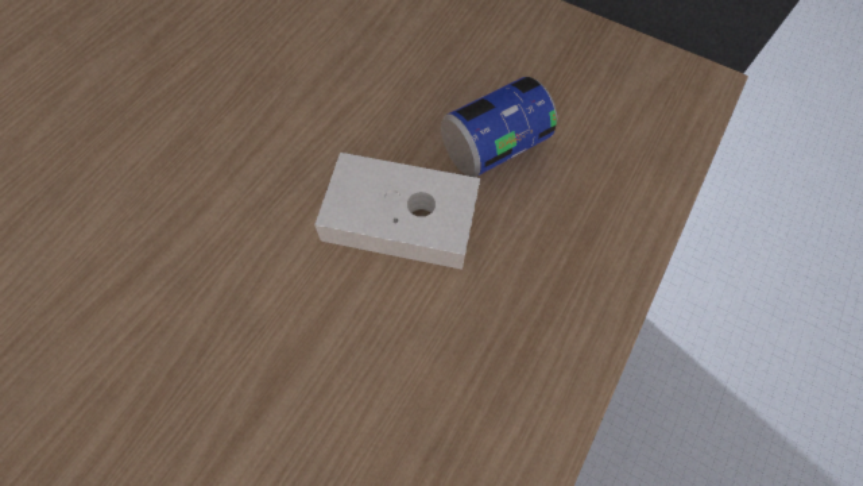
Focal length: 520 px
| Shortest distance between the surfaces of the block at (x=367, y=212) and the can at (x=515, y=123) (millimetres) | 9 millimetres |
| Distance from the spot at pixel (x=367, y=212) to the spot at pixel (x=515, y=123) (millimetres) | 180 millimetres |
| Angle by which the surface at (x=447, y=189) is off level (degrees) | 0 degrees |
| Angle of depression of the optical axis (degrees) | 64 degrees |
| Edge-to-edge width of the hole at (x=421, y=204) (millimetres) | 30 millimetres |
